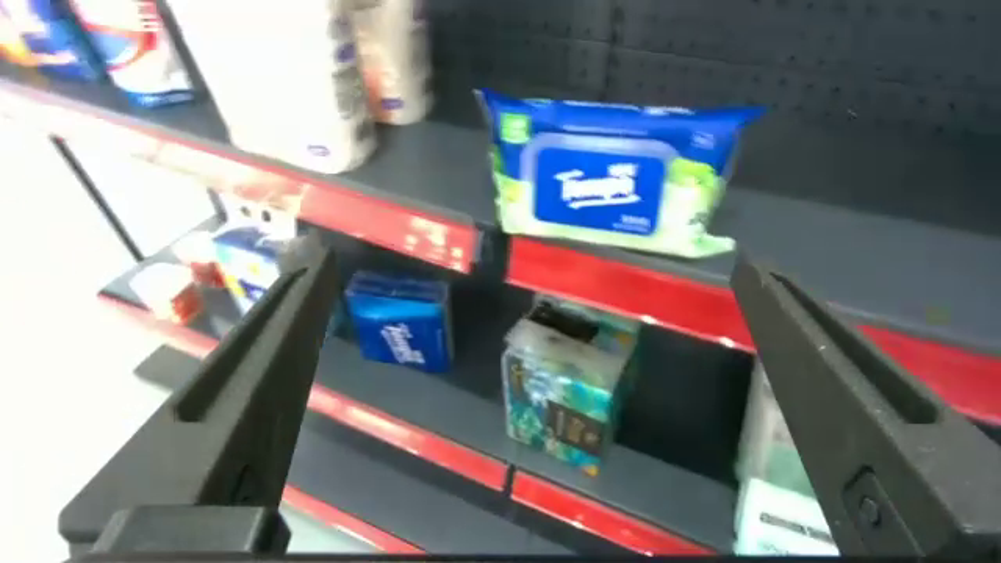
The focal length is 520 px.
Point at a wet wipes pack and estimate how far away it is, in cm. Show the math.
Location: (610, 169)
Endpoints: (493, 167), (725, 183)
Size in pixels = √((725 - 493)² + (183 - 167)²) = 233 px
Physical size ≈ 17.4 cm
Distance = focal length · physical size / size in pixels = 520 · 17.4 / 233 = 38.8 cm
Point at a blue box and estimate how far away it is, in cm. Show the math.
Location: (398, 305)
Endpoints: (352, 315), (449, 329)
Size in pixels = √((449 - 352)² + (329 - 315)²) = 98 px
Physical size ≈ 14.6 cm
Distance = focal length · physical size / size in pixels = 520 · 14.6 / 98 = 77.5 cm
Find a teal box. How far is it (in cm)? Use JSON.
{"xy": [568, 366], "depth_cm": 57.3}
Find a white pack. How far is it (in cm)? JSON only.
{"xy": [272, 47], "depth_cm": 42.7}
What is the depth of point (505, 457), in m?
0.698
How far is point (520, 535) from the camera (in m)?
0.863
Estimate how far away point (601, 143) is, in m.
0.371
